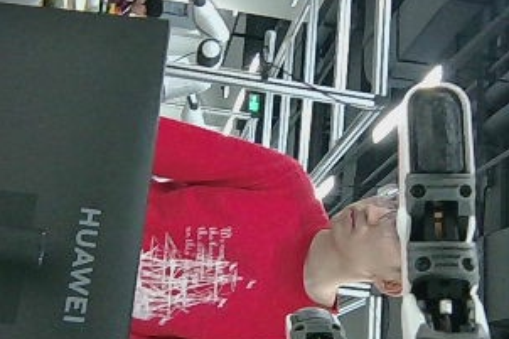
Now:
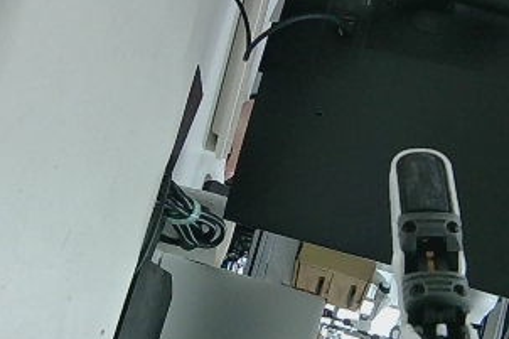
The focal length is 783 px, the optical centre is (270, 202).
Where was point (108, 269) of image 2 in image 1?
out of view
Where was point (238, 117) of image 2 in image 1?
out of view
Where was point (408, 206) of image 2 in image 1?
moved
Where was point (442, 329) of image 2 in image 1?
moved
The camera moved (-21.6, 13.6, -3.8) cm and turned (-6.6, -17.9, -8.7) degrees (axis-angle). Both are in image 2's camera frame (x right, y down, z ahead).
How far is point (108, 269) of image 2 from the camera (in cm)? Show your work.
Match in image 1: out of view, so can't triangulate
Estimated depth: about 54.9 cm
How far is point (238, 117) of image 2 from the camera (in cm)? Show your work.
Match in image 1: out of view, so can't triangulate
Estimated depth: about 117.7 cm
